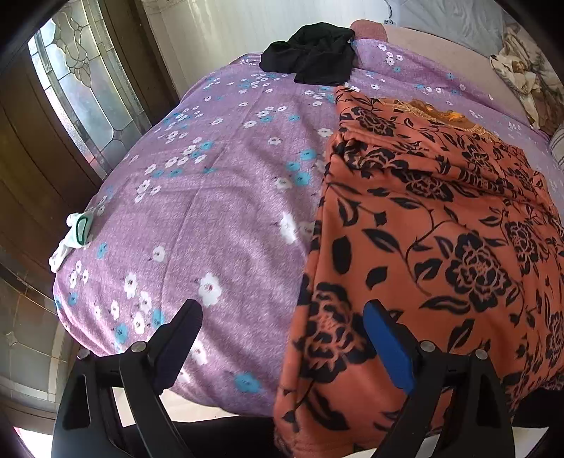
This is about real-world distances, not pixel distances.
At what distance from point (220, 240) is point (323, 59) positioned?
20.66 inches

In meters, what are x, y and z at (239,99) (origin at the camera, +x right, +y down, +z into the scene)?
(-0.089, -0.309, 0.389)

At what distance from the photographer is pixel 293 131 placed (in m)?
0.269

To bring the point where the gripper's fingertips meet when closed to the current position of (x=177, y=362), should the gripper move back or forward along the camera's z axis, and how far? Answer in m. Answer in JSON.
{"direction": "back", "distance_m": 0.058}

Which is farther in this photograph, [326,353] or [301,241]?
[301,241]

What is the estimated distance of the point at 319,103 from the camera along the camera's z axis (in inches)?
12.72

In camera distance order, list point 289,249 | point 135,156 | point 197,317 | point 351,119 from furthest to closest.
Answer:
point 135,156, point 351,119, point 289,249, point 197,317

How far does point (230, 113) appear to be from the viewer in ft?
1.151

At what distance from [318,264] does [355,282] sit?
1.13 inches

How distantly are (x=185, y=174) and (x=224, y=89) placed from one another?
371 millimetres

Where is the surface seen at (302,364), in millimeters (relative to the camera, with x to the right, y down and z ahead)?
(13, 75, 117)

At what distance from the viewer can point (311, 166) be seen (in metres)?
0.218

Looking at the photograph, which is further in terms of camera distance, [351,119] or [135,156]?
[135,156]

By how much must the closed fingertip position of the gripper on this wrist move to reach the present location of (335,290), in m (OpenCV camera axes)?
(0.036, -0.003, 0.007)

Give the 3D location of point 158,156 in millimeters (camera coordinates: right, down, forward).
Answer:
(-207, -144, 301)

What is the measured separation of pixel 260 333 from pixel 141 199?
0.229 meters

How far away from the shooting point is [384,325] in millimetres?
81

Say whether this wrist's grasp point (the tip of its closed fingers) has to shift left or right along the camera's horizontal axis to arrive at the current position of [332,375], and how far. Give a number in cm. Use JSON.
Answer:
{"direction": "right", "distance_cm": 3.1}

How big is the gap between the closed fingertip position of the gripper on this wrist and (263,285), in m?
0.022

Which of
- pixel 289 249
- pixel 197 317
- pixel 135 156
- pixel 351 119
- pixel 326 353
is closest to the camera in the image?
pixel 197 317

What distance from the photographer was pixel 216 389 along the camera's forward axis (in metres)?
0.122

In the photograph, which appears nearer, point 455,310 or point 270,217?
point 455,310

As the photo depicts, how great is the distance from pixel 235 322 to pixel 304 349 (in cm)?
4.9

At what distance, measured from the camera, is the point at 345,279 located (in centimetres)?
14.2

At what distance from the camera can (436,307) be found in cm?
12.0

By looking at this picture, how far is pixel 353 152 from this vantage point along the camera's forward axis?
0.687 ft

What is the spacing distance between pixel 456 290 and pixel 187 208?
0.257 meters
